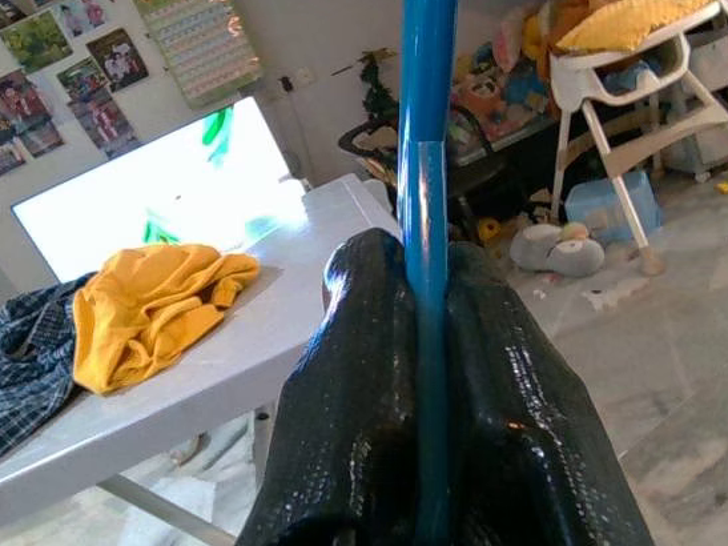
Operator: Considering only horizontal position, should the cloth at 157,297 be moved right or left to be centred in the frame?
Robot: Right
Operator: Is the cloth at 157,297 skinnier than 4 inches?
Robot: No
